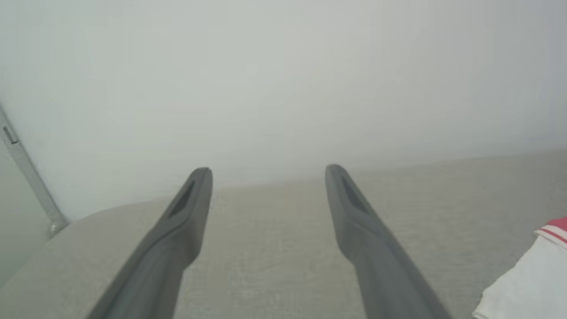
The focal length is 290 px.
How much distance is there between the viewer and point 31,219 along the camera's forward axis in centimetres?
57.7

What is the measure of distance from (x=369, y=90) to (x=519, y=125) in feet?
1.07

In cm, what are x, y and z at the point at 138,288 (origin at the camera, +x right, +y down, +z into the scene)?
(-3.2, 2.9, 6.4)

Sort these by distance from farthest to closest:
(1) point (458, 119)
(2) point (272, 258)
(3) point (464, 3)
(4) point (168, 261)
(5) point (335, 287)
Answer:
1. (1) point (458, 119)
2. (3) point (464, 3)
3. (2) point (272, 258)
4. (5) point (335, 287)
5. (4) point (168, 261)

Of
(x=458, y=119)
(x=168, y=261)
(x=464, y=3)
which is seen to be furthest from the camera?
(x=458, y=119)

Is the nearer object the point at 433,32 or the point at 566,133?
the point at 433,32

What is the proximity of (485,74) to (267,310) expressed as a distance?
1.868ft

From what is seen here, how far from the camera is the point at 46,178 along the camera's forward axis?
2.036 feet

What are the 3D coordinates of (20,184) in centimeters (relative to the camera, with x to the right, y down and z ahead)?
(-52.8, 5.0, 56.1)

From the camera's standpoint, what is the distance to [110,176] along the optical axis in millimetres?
628

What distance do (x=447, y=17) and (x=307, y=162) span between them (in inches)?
14.50

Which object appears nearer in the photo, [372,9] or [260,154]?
[372,9]

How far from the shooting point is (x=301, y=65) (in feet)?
1.74

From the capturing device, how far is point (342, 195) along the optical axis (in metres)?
0.09

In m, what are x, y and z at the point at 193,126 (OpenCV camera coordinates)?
(-0.181, -0.066, 0.579)

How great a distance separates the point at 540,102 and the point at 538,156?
7.82 inches

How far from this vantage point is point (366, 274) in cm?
6.9

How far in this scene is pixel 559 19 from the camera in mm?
491

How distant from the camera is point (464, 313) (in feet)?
0.71

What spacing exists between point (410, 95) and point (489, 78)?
0.15 m

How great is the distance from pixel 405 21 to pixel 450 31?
8.6 centimetres

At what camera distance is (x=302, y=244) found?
1.005 ft

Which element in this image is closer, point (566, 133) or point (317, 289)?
point (317, 289)
